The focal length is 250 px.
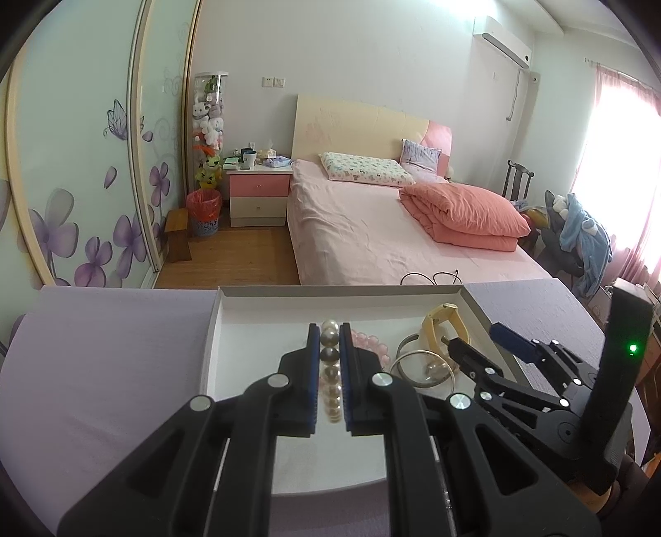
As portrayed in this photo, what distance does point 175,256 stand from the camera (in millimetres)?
1409

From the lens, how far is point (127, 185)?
2.914 feet

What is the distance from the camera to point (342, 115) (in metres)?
1.740

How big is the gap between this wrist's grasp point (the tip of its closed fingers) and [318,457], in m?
0.122

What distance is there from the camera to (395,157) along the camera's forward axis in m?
2.039

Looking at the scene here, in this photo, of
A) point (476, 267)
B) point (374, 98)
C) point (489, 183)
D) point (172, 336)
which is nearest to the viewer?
point (172, 336)

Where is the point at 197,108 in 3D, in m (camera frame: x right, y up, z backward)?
(-0.916, 1.117, -1.324)

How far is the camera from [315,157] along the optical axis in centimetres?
190.7

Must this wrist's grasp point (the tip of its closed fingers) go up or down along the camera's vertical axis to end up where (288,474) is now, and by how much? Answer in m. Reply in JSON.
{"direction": "down", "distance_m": 0.125}

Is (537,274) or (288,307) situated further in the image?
(537,274)

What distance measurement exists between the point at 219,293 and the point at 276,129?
6.266 ft

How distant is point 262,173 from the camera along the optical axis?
5.355 feet

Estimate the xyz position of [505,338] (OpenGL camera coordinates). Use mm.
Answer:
(158, -61, -181)

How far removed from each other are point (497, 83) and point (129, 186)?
333.8 cm

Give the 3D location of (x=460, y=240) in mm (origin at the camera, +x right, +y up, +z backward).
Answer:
(670, 151, -1171)

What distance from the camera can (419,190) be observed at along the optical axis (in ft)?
4.382

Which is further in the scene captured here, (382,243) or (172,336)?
(382,243)

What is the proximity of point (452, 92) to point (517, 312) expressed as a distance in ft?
7.967

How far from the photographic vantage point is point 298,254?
1373 millimetres

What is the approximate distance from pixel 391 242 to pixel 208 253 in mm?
1145

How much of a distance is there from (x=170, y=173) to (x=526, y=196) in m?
3.412

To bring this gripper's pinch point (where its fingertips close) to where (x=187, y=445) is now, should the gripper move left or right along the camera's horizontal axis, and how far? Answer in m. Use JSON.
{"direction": "left", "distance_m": 0.034}

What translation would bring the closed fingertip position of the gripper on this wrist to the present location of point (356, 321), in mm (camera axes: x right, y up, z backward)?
(32, -25, -160)

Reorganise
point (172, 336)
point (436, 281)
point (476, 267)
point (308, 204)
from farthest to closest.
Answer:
1. point (308, 204)
2. point (476, 267)
3. point (436, 281)
4. point (172, 336)

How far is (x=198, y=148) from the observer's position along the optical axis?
1.524m

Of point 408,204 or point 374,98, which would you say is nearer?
point 408,204

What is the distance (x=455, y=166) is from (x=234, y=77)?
7.413ft
